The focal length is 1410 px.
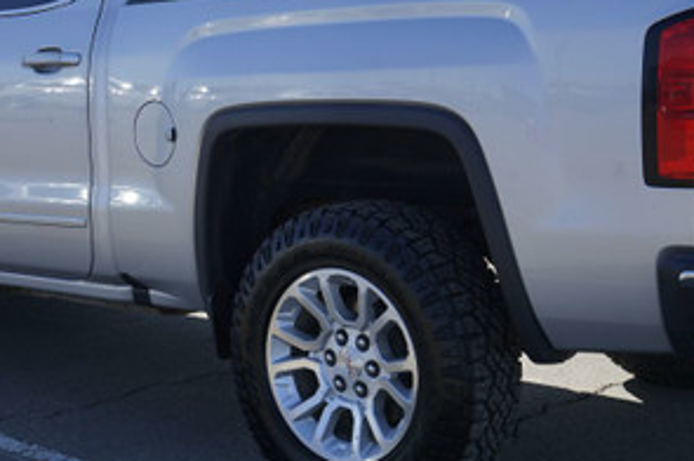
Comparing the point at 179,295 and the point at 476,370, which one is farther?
the point at 179,295

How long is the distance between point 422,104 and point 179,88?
0.90 meters

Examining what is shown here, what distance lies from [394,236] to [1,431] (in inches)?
71.3

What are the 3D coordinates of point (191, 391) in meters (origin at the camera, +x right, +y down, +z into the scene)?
(-0.59, 0.61, 5.38)

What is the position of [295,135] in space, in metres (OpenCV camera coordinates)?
(-0.15, -0.28, 4.19)

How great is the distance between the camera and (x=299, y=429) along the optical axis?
405 cm

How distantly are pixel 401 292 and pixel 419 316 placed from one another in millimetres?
84

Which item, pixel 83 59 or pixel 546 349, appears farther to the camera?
pixel 83 59

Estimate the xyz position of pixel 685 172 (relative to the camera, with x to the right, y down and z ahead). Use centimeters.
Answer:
(79, -13, 329)

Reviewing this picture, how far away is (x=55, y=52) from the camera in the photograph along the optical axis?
4562mm

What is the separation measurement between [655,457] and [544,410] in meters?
0.60

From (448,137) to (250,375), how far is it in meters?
0.99

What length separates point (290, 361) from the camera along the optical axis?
4.07 m

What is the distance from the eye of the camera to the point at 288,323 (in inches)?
160

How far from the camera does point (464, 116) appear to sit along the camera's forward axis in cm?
359

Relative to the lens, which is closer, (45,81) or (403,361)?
(403,361)

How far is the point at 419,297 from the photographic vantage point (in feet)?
12.1

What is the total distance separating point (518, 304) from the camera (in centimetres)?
364

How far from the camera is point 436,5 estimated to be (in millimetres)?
3627

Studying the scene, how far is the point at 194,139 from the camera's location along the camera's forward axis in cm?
422

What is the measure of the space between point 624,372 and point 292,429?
204cm
